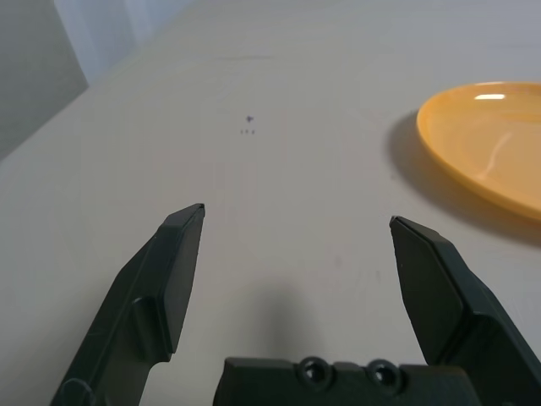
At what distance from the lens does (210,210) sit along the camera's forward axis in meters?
0.23

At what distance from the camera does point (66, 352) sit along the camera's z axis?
0.16 meters
